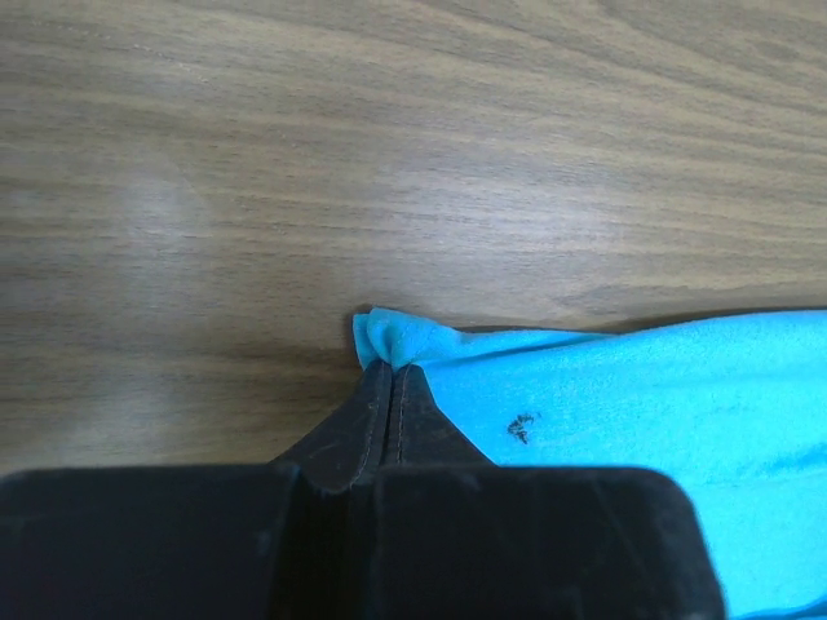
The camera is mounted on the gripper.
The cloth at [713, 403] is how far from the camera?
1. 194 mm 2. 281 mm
1
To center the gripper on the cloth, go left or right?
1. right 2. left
1
